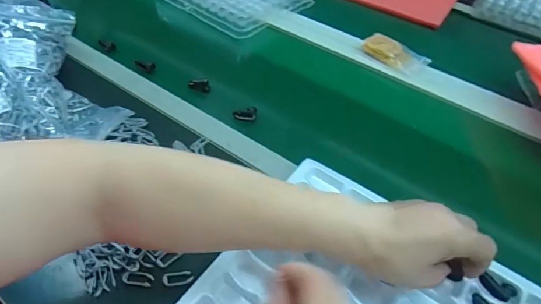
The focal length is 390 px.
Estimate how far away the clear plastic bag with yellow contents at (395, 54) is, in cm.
73.0
